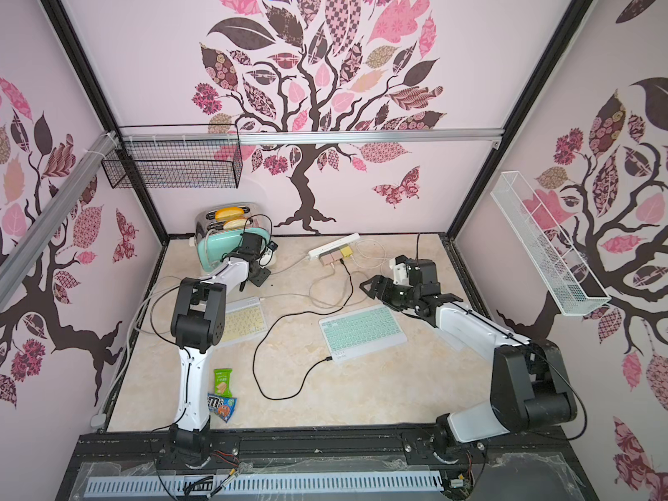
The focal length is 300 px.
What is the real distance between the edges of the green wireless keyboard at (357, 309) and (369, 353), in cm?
14.5
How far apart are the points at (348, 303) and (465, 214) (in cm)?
58.8
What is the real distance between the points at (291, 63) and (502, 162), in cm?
73.7
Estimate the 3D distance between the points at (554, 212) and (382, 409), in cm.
68.7
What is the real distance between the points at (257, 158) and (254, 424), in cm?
81.4
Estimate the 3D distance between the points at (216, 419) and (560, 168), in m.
1.099
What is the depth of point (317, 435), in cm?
78.3
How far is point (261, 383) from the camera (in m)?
0.862
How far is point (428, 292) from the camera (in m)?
0.712
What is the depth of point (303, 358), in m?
0.910
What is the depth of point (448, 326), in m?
0.618
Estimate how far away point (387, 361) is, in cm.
90.7
